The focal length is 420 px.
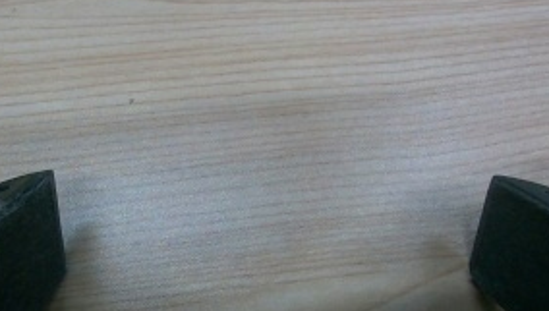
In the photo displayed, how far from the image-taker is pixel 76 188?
0.322 ft

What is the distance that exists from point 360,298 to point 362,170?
31 mm

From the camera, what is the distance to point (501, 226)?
0.079 metres

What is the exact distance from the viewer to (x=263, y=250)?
9.6 centimetres

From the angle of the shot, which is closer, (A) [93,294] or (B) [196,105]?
(A) [93,294]

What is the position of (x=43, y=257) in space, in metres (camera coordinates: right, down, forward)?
(-0.043, 0.019, 0.073)

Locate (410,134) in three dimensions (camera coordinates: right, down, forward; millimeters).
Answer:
(35, -5, 114)

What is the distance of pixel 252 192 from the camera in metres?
0.102

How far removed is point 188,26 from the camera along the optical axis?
125 millimetres

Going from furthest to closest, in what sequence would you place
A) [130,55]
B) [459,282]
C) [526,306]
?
[130,55] → [459,282] → [526,306]

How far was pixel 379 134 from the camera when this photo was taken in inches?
4.47

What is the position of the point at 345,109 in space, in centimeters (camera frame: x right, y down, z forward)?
(1.9, -1.2, 11.6)

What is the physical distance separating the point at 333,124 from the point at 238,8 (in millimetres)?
48

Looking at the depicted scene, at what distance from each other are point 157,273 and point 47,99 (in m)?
0.058

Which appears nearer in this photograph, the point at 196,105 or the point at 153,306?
the point at 153,306

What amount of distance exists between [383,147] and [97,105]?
76 millimetres

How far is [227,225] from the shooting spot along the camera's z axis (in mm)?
98

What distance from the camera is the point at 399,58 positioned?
0.126 meters

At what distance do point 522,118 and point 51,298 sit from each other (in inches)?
4.99

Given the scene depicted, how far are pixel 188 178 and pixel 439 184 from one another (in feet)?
0.204

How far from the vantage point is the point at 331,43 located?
0.417 feet

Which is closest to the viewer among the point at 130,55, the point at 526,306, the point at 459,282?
the point at 526,306

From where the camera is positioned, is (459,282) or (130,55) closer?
(459,282)
